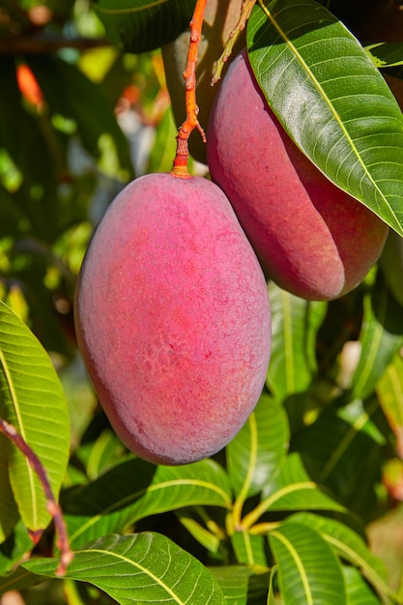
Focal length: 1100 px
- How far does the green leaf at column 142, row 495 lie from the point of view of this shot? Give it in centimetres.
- Roughly 59.1 centimetres from the viewpoint.
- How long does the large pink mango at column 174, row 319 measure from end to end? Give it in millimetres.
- That's around 124 millimetres.
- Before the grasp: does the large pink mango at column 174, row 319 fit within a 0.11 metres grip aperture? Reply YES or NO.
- YES.
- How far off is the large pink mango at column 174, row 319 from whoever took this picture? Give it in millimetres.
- Its depth is about 465 millimetres.
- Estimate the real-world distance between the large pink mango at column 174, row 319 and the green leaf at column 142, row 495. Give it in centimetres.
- Roughly 16.0 centimetres.
